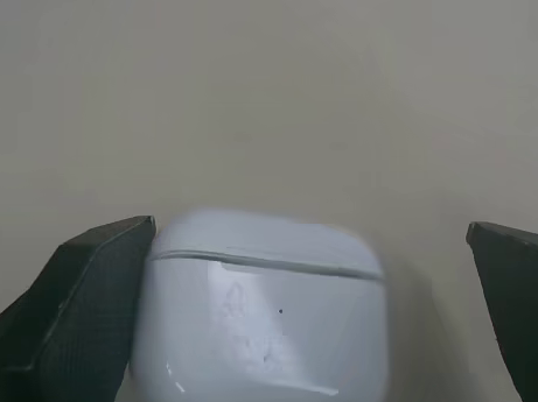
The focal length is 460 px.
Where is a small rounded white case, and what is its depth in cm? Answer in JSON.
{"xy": [265, 328], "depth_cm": 7.9}
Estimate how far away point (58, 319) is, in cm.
5.9
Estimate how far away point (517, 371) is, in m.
0.079
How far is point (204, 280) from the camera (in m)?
0.082
